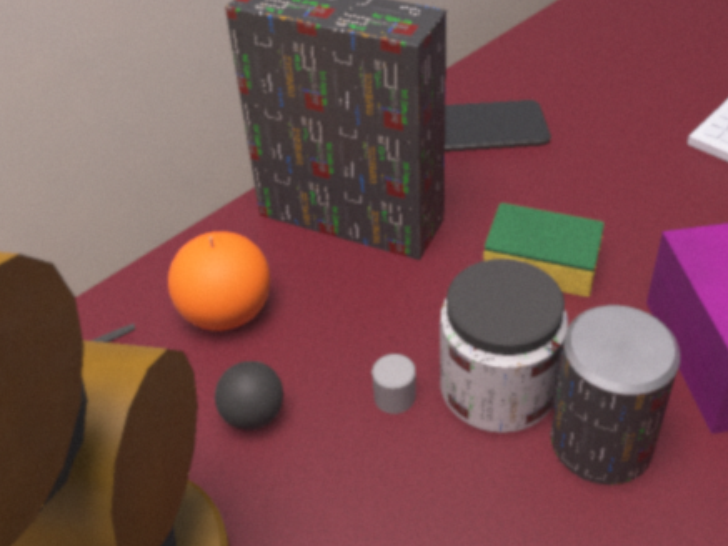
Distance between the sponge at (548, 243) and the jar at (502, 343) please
It comes to 182 mm.
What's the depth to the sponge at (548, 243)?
Close to 742 mm.
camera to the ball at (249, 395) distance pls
I'd say 638 mm.
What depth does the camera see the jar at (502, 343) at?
About 587 mm.
